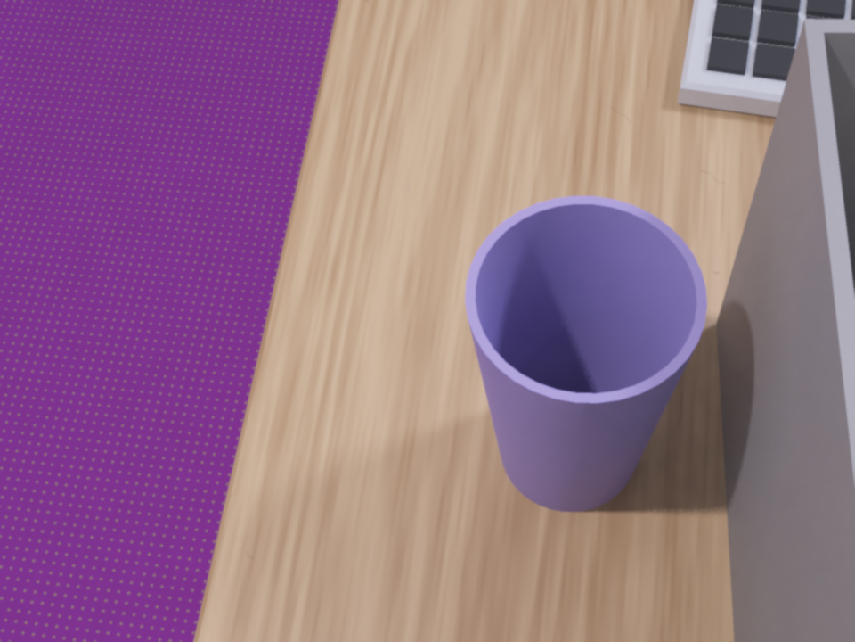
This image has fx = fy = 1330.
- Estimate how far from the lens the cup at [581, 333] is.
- Roughly 468mm from the viewpoint.
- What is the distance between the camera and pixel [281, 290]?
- 531mm from the camera.
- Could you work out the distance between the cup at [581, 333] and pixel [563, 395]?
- The distance is about 91mm.
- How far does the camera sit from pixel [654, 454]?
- 489mm.
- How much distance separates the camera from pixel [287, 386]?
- Close to 509mm.
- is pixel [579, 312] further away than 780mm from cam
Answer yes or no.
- No
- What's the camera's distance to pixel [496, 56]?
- 586mm or so.
